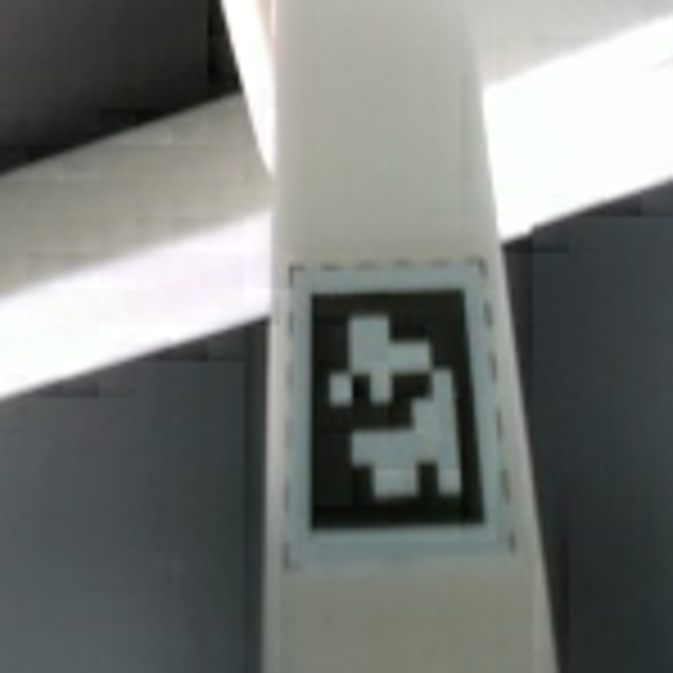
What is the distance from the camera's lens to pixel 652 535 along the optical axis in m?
0.29

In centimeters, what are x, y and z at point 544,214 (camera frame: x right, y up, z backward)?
(5.3, 1.7, -18.1)

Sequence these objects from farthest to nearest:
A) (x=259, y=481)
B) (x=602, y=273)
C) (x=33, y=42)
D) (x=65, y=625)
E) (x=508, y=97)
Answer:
(x=65, y=625)
(x=259, y=481)
(x=602, y=273)
(x=33, y=42)
(x=508, y=97)

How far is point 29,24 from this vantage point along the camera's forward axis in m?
0.19

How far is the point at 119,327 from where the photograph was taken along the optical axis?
19.1cm

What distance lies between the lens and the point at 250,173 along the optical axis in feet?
0.61

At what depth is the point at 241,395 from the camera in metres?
0.25

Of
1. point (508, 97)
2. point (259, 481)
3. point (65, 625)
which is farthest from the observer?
point (65, 625)

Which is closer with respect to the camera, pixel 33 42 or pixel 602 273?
pixel 33 42

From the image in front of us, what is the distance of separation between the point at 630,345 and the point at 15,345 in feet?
0.64

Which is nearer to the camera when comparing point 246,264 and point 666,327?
point 246,264

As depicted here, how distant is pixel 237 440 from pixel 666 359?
0.15 m

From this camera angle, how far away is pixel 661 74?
0.17 meters

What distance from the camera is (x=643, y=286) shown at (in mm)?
235

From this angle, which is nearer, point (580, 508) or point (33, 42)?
point (33, 42)

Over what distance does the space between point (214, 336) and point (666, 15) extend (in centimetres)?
14.5

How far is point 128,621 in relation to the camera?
12.19 inches

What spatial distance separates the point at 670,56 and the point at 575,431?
11.5 centimetres

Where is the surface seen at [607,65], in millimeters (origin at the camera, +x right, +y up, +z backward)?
(63, 36, -167)

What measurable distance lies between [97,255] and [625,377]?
18.0cm

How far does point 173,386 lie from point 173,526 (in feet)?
0.16

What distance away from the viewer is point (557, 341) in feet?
0.80

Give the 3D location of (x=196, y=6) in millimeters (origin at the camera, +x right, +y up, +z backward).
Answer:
(-36, 48, -188)
